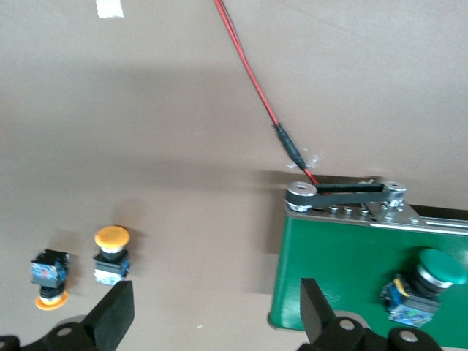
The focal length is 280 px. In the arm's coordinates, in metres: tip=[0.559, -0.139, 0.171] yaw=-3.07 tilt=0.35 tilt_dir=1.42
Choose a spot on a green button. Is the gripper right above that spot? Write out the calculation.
Green button: pixel (439, 265)
Where the gripper would land: (239, 168)
Error right in the picture: about 0.192 m
Error up in the picture: about -0.061 m
Picture right, in the arm's axes = (cos(yaw), sin(yaw)) = (cos(-3.07), sin(-3.07)) = (-0.997, -0.072)
Picture up, in the arm's axes = (-sin(yaw), cos(yaw)) = (0.072, -0.997)
Move = error right * picture right + error up * picture up = 0.192 * (-0.997, -0.072) + (-0.061) * (0.072, -0.997) = (-0.196, 0.047) m
Target = tip + move = (0.559, -0.139) + (-0.196, 0.047) = (0.363, -0.092) m
Length of the move = sqrt((-0.196)^2 + 0.047^2) = 0.202 m
Lined up (within 0.02 m)? 0.202 >= 0.02, so no
